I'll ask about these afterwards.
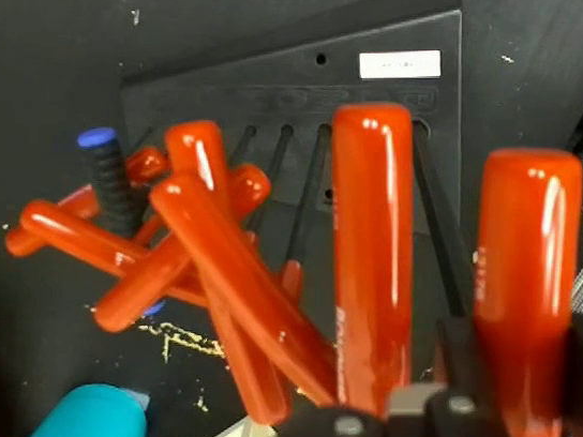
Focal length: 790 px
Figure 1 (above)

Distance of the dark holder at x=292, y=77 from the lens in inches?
17.6 inches

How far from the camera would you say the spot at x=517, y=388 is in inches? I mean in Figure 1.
6.1 inches

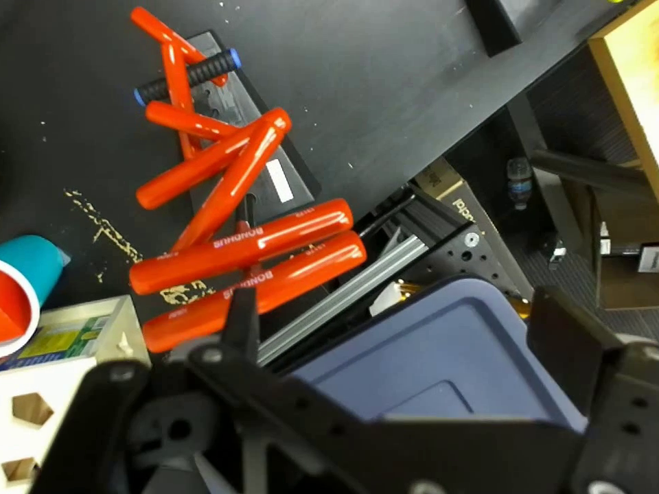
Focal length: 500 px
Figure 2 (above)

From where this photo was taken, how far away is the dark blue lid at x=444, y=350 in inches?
19.2 inches

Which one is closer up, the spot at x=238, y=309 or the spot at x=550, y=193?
the spot at x=238, y=309

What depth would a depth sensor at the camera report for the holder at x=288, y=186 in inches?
20.3 inches

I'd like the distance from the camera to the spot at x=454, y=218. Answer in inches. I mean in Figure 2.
21.6 inches

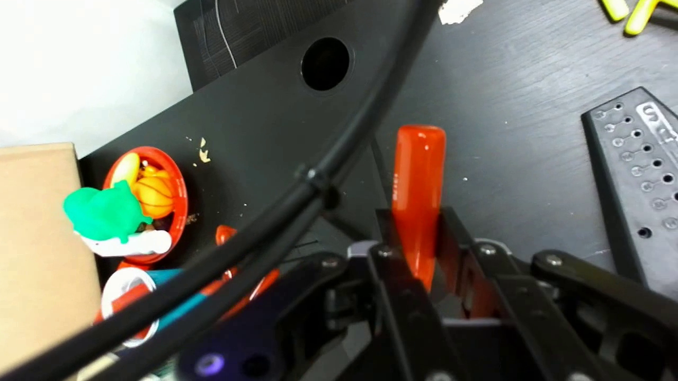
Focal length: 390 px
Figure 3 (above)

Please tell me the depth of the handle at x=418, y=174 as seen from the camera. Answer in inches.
6.4 inches

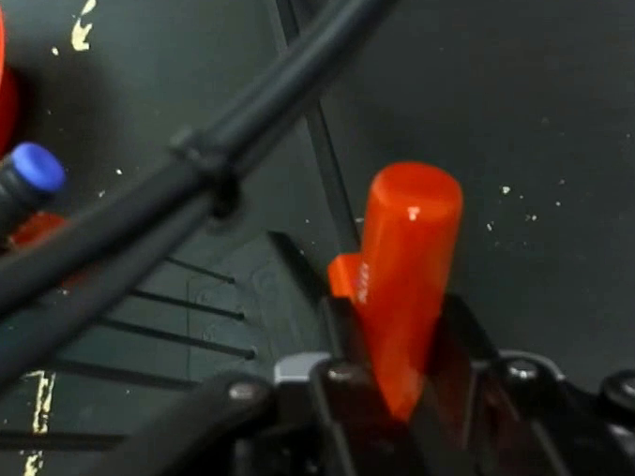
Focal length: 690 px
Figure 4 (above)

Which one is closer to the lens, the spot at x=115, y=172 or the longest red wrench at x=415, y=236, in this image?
the longest red wrench at x=415, y=236

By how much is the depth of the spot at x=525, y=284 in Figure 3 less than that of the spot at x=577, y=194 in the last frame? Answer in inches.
6.7 inches

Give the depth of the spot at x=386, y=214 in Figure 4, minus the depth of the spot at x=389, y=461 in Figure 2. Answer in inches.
2.7 inches

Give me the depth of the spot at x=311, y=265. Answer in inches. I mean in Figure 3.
4.6 inches

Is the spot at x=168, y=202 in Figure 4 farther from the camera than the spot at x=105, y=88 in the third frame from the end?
nope

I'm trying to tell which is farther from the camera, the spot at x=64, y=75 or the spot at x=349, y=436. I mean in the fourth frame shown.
the spot at x=64, y=75

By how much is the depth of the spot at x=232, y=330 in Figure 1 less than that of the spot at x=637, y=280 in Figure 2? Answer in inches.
42.8 inches

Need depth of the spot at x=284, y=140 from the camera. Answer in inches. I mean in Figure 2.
20.4 inches

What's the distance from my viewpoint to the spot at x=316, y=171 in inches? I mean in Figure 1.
17.7 inches

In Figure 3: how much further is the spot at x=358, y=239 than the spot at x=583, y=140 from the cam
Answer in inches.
3.8 inches

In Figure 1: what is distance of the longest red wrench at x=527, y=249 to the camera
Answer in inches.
5.9 inches

